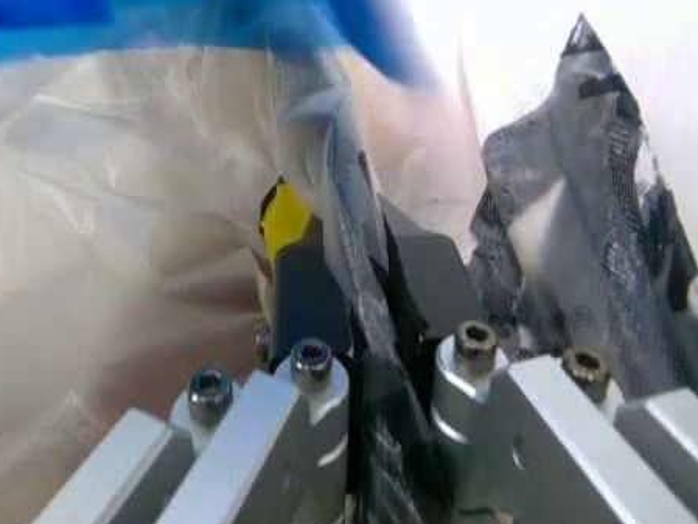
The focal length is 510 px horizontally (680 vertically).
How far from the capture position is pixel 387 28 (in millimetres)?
358

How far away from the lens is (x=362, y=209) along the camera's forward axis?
9.1 cm

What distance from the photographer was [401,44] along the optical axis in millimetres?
361

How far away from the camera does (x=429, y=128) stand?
36.9cm

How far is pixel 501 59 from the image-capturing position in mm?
402

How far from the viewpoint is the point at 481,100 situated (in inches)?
14.46

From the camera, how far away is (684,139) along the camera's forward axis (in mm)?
401

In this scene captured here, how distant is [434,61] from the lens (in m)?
0.364

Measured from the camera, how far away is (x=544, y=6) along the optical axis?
1.261 feet
